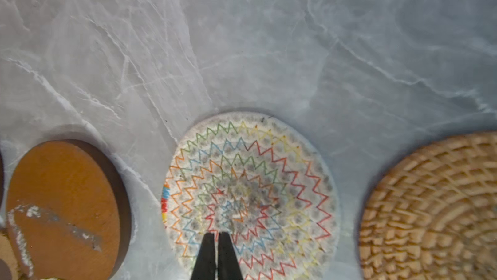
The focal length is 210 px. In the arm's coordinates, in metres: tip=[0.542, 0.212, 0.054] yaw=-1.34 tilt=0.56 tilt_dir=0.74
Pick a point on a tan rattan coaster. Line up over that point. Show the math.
Tan rattan coaster: pixel (441, 230)
Going straight down, the gripper lands at: (231, 218)
Offset right in the image ~ 0.100 m
Offset up in the image ~ 0.004 m
Image right, in the arm's axes = (cos(yaw), sin(yaw)) = (cos(-1.34), sin(-1.34)) = (0.229, -0.973)
Image up, in the arm's axes = (-sin(yaw), cos(yaw)) = (0.973, 0.229)
Move = offset right * image right + offset up * image up = 0.100 * (0.229, -0.973) + 0.004 * (0.973, 0.229) = (0.027, -0.096) m
Target = tip + move = (0.542, 0.212) + (0.027, -0.096) = (0.569, 0.116) m
Length of the move = sqrt(0.027**2 + (-0.096)**2) = 0.100 m
Lined up already (within 0.02 m)? 0.100 >= 0.02, so no
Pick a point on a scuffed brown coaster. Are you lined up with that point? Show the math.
Scuffed brown coaster: pixel (68, 213)
Going straight down, the gripper lands at: (231, 218)
Offset right in the image ~ -0.118 m
Offset up in the image ~ -0.007 m, after correcting for the viewing angle (in raw pixels, the point is above the landing spot)
Image right, in the arm's axes = (cos(yaw), sin(yaw)) = (cos(-1.34), sin(-1.34)) = (0.229, -0.973)
Image up, in the arm's axes = (-sin(yaw), cos(yaw)) = (0.973, 0.229)
Move = offset right * image right + offset up * image up = -0.118 * (0.229, -0.973) + (-0.007) * (0.973, 0.229) = (-0.034, 0.113) m
Target = tip + move = (0.542, 0.212) + (-0.034, 0.113) = (0.508, 0.325) m
Length of the move = sqrt((-0.034)**2 + 0.113**2) = 0.118 m
Lined up (within 0.02 m)? 0.118 >= 0.02, so no
